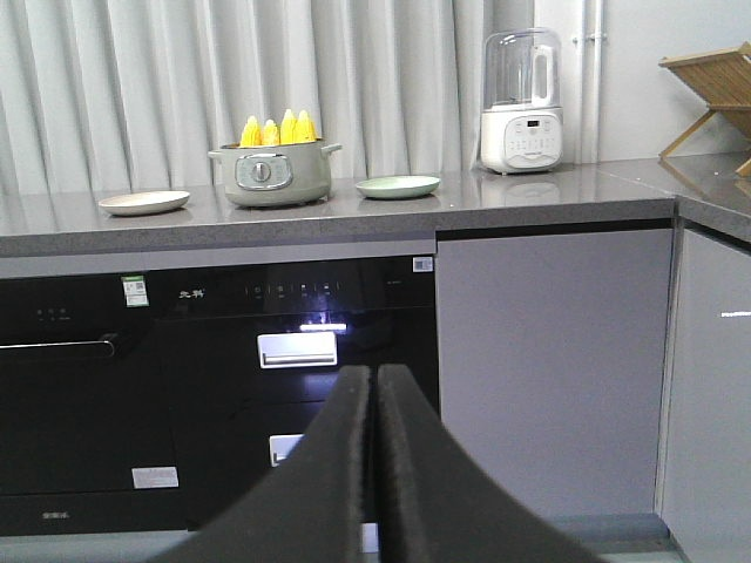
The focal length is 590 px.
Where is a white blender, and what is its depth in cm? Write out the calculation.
Position in the image: (522, 116)
Edges: (521, 29), (521, 171)
Apparent size = 171 - 29 = 142 px
Real size ≈ 36.2 cm
Distance from the camera = focal length · real size / apparent size = 590 · 36.2 / 142 = 150.4 cm
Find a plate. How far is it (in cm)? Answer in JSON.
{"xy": [144, 202], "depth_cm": 136.5}
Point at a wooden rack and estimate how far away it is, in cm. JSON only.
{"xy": [718, 75], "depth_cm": 138.7}
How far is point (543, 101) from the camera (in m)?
1.512
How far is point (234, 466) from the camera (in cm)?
129.9
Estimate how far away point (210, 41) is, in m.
1.617
